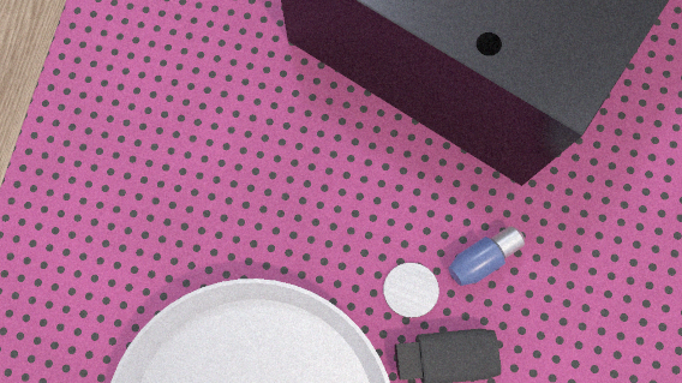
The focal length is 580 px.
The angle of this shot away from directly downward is 14 deg.
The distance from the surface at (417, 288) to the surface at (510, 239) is 0.05 m.
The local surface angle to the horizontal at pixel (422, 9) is 0 deg.
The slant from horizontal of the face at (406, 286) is 0 deg.
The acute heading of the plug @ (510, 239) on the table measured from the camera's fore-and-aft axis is 56 deg.
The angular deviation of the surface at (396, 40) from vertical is 0 deg.
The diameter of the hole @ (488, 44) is 0.01 m.
